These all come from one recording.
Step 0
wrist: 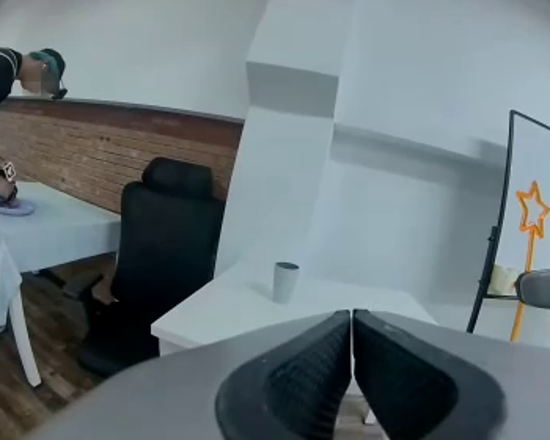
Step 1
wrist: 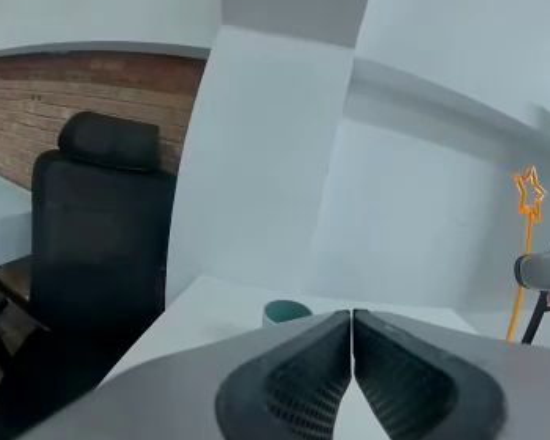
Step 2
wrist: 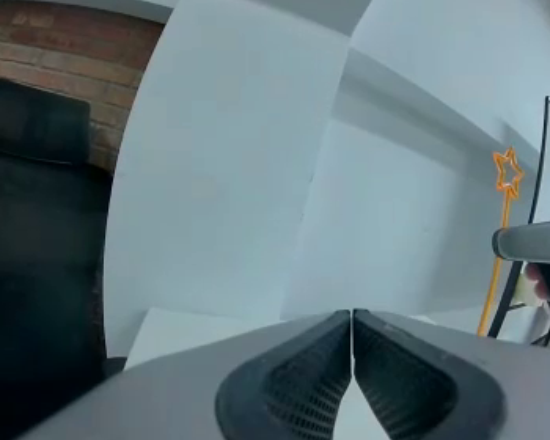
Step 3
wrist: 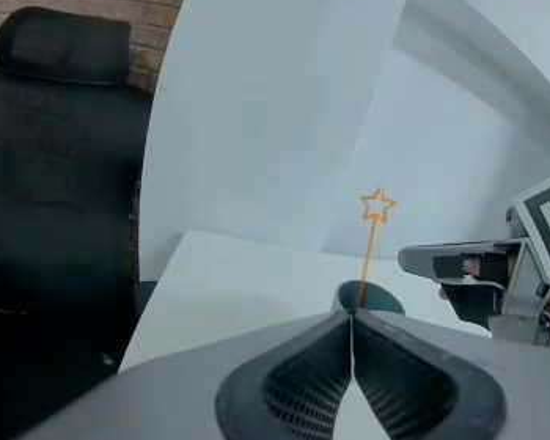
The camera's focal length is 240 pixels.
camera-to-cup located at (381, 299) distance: 249 mm.
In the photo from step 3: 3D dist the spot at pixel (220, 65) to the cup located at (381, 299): 465 mm.
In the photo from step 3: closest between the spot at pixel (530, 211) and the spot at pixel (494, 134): The spot at pixel (530, 211).
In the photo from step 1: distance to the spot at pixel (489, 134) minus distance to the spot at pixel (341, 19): 175 mm.
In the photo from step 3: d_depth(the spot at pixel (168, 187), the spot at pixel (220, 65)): 99 mm.
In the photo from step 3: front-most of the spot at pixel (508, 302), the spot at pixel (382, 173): The spot at pixel (508, 302).
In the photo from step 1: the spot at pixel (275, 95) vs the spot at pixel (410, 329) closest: The spot at pixel (410, 329).
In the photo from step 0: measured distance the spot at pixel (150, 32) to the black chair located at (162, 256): 1385 mm.
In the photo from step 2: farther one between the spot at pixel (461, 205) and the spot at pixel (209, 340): The spot at pixel (461, 205).
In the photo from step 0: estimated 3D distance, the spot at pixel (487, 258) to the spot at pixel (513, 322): 754 mm.
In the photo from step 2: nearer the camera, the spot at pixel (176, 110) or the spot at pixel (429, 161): The spot at pixel (176, 110).
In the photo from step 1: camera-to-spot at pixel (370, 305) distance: 645 mm.
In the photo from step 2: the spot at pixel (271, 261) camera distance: 546 mm.
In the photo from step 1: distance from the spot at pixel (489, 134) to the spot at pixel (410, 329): 1066 mm.
